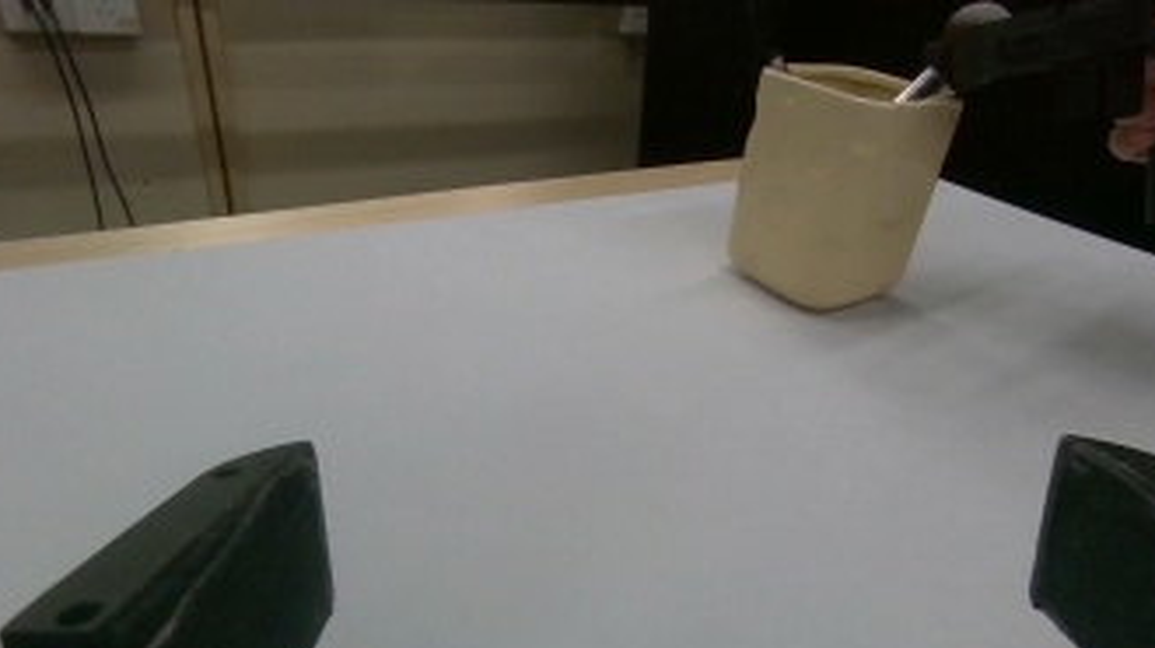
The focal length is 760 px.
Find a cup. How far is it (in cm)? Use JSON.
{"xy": [845, 148], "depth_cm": 35.7}
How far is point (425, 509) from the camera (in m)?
0.25
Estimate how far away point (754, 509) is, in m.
0.27
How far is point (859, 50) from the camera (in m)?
1.05
